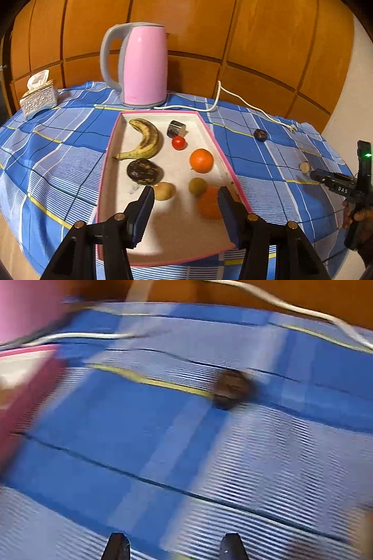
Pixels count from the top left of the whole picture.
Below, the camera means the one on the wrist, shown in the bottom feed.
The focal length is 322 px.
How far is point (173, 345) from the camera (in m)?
0.353
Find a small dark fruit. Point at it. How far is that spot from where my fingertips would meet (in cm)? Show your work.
Where the fingertips would meet: pixel (177, 545), depth ≈ 12.9 cm
Small dark fruit: pixel (234, 388), depth ≈ 25.8 cm
Forward = object depth - fingertip depth = 25.8 - 12.9 = 12.9 cm
Right of the fingertips ≈ 4.8 cm
Down from the fingertips ≈ -9.3 cm
Straight-line distance = √(forward² + right² + down²) = √(12.9² + 4.8² + (-9.3)²) = 16.6 cm
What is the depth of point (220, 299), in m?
0.453
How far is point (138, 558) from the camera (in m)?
0.182
